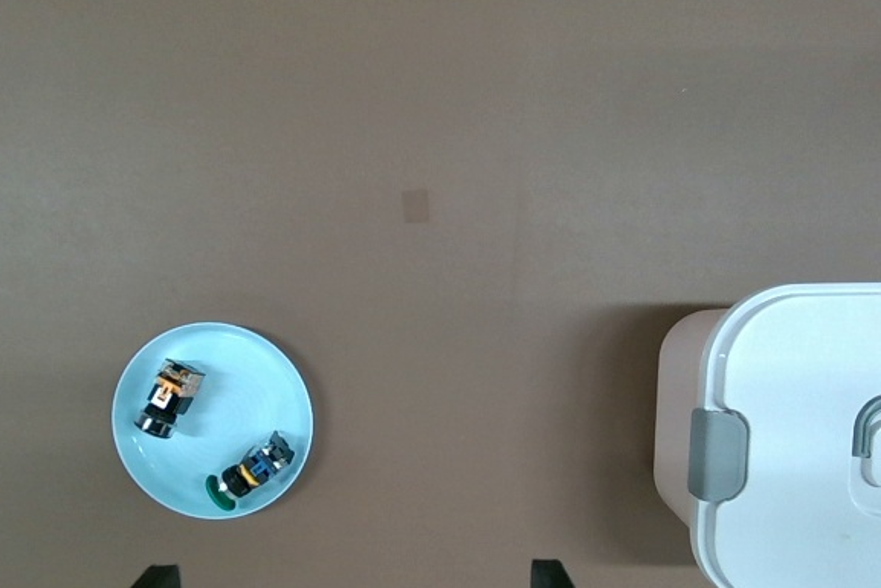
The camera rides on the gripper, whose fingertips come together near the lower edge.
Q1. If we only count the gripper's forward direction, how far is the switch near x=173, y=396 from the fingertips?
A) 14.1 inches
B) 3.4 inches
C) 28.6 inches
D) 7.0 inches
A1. A

